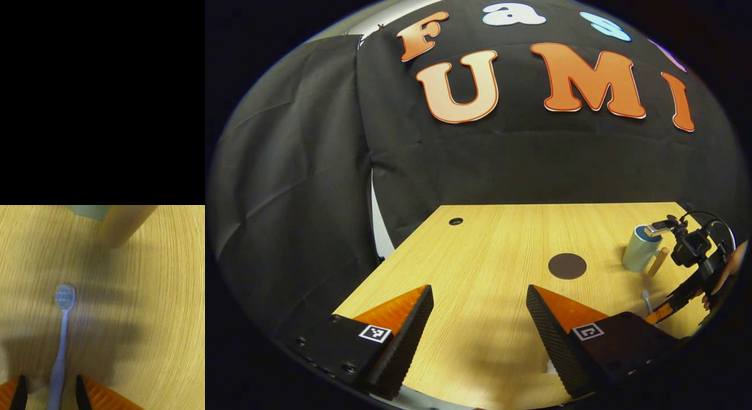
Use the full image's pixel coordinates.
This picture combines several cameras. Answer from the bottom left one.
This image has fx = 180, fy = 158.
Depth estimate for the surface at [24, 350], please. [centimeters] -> 12.5cm
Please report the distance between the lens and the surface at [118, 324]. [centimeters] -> 14.6cm
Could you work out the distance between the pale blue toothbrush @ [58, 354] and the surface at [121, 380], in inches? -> 2.5in
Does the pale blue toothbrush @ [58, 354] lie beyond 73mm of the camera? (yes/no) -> Yes
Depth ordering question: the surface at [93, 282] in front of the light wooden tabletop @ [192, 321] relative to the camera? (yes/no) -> Yes
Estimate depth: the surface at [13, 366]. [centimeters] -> 12.2cm
